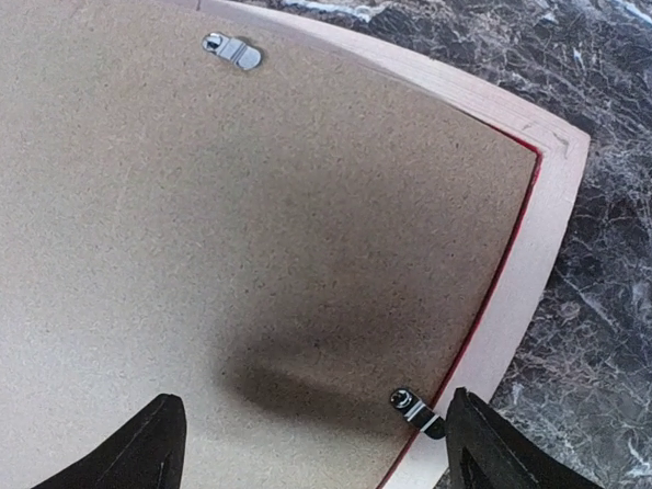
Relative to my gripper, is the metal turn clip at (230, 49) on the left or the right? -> left
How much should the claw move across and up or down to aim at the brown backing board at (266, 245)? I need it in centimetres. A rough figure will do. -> left 2; up 3
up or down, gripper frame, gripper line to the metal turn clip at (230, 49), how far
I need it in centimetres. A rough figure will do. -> up 9
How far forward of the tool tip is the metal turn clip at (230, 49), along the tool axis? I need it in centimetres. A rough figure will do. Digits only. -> 7
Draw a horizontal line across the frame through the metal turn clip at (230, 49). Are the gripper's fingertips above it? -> no
